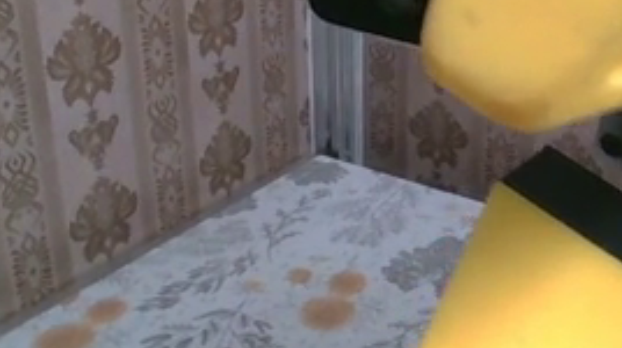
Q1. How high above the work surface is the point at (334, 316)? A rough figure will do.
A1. 0 mm

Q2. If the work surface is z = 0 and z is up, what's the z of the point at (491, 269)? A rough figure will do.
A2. 302 mm

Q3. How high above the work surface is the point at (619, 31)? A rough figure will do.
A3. 362 mm

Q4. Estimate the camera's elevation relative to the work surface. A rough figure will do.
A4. 385 mm

